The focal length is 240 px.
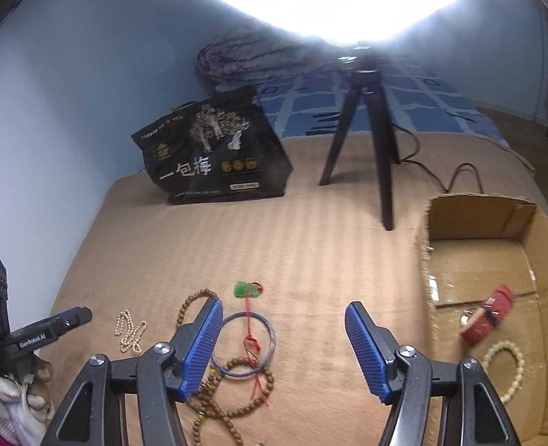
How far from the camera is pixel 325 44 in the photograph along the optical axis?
720 millimetres

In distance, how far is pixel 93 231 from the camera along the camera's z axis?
46.7 centimetres

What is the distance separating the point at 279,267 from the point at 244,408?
0.16 meters

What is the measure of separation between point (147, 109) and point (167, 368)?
856 millimetres

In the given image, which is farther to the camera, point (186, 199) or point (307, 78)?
point (307, 78)

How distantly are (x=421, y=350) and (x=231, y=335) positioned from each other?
189mm

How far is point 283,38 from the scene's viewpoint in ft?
2.39

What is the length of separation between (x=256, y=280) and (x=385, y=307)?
142 mm

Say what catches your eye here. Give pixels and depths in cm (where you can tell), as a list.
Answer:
- pale bead bracelet (509,369)
- black tripod (380,133): 21.8 cm
- blue bangle (250,344)
- cardboard box (428,242)
- red watch (489,314)

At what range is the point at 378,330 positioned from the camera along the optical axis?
84 millimetres

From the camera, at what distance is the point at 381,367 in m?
0.06

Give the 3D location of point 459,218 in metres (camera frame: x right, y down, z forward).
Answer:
(0.192, -0.008, 0.191)

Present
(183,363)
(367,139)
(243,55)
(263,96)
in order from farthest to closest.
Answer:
(243,55) → (263,96) → (367,139) → (183,363)

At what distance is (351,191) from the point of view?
31.3cm

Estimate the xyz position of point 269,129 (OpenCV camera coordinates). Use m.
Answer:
(-0.007, -0.122, 0.290)

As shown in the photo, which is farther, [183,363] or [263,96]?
[263,96]

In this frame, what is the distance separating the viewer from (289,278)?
9.88 inches

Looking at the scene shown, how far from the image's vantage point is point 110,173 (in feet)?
1.84
